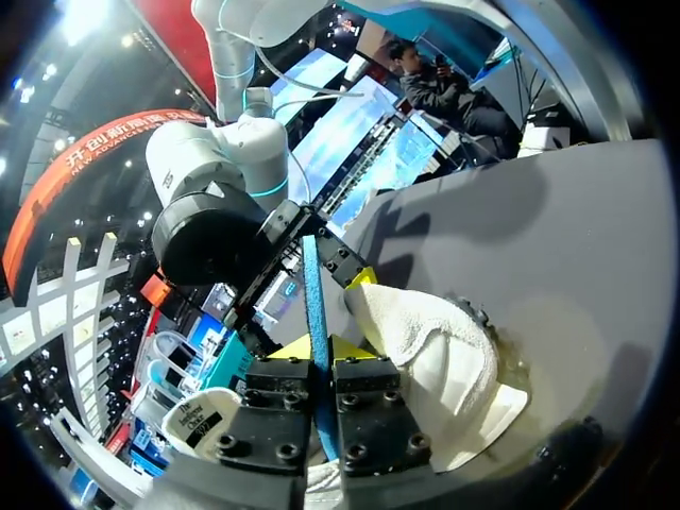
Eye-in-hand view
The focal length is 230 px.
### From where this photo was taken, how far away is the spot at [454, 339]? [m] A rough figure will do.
0.09 m from the camera.

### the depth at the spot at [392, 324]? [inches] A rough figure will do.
4 in.

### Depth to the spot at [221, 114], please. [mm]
It's about 465 mm away.

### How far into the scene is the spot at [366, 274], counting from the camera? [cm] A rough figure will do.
Estimated at 14 cm.

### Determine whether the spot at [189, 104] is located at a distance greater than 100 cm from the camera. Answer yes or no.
Yes

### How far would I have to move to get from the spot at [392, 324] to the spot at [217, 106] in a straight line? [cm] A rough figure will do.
Roughly 64 cm in a straight line.

